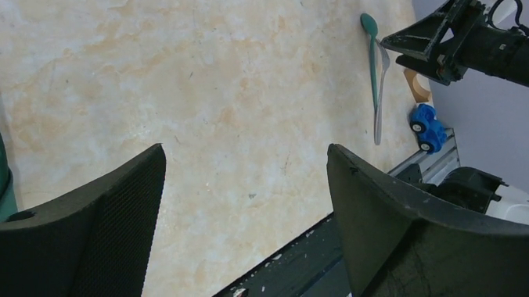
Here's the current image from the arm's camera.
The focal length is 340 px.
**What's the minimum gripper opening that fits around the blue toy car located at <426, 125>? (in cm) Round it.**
5 centimetres

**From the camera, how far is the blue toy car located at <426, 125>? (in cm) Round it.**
65 centimetres

